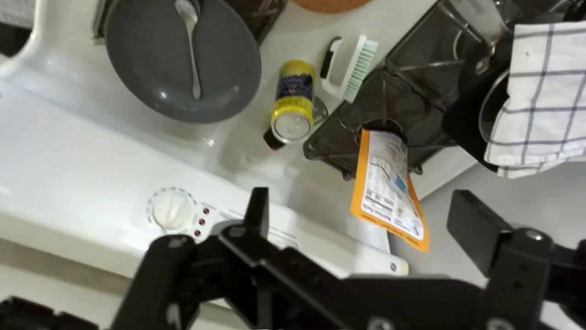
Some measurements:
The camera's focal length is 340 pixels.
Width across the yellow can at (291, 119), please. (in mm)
50 mm
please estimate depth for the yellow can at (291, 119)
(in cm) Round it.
43 cm
